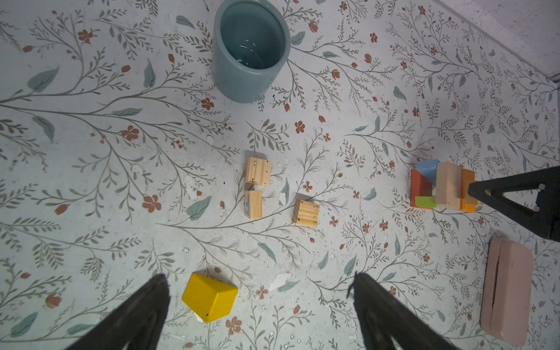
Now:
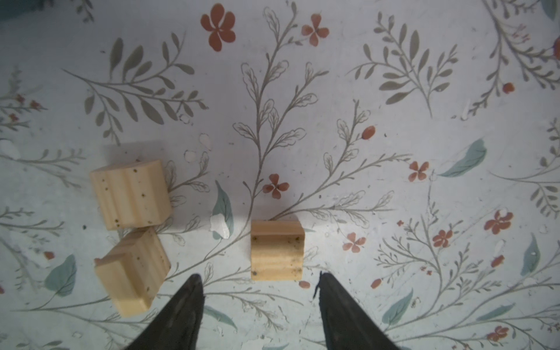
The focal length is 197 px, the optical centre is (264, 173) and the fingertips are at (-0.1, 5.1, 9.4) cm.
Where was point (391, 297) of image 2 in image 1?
[348, 256]
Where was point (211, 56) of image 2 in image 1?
[295, 134]
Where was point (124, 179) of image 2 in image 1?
[262, 163]
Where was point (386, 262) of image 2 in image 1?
[345, 235]
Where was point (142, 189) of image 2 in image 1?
[267, 169]
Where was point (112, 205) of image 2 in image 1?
[253, 172]
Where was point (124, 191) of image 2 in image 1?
[260, 168]
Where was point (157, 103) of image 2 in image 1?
[273, 142]
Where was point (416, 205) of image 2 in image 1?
[356, 209]
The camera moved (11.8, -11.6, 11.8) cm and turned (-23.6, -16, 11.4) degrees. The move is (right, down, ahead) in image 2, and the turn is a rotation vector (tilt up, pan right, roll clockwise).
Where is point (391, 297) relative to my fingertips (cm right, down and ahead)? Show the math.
Match in image 1: (348, 256)
Lens distortion: small
Corrected for the turn = (348, 256) rotated by (23.6, 16, -11.4) degrees = (424, 152)
Disparity in y = 152 - 297 = -145 px
Pixels from centre = 152 - 173 = -21 px
Depth = (focal length · move down - pixels from centre · move ahead) / disparity = (197 · (-11.6) - (-21) · 11.8) / (-145) = (-2285.2 - (-247.8)) / (-145) = -2037.4 / (-145) = 14.1 cm
Right of the camera ≈ 9.2 cm
Down from the camera ≈ 8.4 cm
Offset = (right, down, depth) - fingertips = (9.2, 8.4, 14.1) - (-0.1, 5.1, 9.4) = (9.3, 3.3, 4.7) cm
Between the fingers? no
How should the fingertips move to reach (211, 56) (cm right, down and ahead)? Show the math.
Match in image 1: (295, 134)
Lens distortion: small
Corrected for the turn = (295, 134) rotated by (23.6, 16, -11.4) degrees = (349, 12)
Disparity in x = 349 - 211 = 138 px
Pixels from centre = 349 - 264 = 85 px
Depth = (focal length · move right - pixels from centre · move ahead) / disparity = (197 · 11.8 - 85 · 11.8) / 138 = (2324.6 - 1003) / 138 = 1321.6 / 138 = 9.6 cm
Right of the camera ≈ -2.5 cm
Down from the camera ≈ -5.3 cm
Offset = (right, down, depth) - fingertips = (-2.5, -5.3, 9.6) - (-0.1, 5.1, 9.4) = (-2.4, -10.4, 0.2) cm
Between the fingers? no
